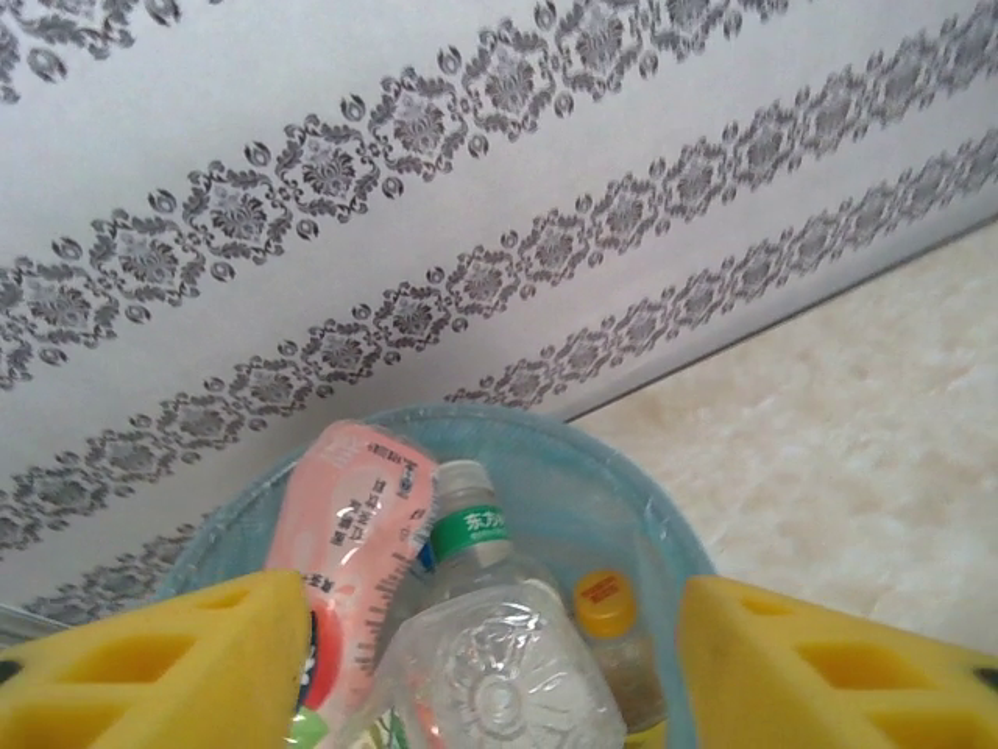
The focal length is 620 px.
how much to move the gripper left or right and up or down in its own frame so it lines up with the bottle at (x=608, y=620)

5.6 cm to the right, 16.3 cm down

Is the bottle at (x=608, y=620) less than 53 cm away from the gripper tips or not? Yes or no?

Yes

